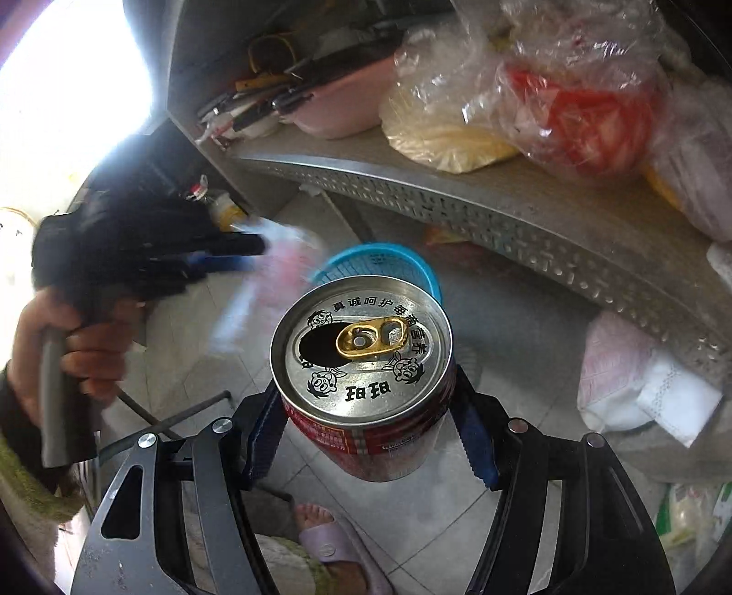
Question: Can you tell how far the spot at pixel (x=250, y=406) is from the camera? Tell me briefly.
Answer: Approximately 87 mm.

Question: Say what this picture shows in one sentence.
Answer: A black gripper holds an opened drink can above a grey tiled floor, next to a metal shelf with bags and a basin on it.

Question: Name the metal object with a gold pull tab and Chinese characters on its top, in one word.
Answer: Can

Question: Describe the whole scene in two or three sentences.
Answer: An opened can with a gold tab is held between the black fingers of a gripper in the foreground. Behind it are a tiled floor with a blue basket and a metal shelf holding a pink basin and plastic bags. On the left, a hand grips a black handheld device, and a foot in a light purple sandal is visible at the bottom.

Question: Please tell me the depth of the red drink can @ (x=366, y=366) as seen from the camera. Tell me briefly.
Answer: The depth is 90 mm.

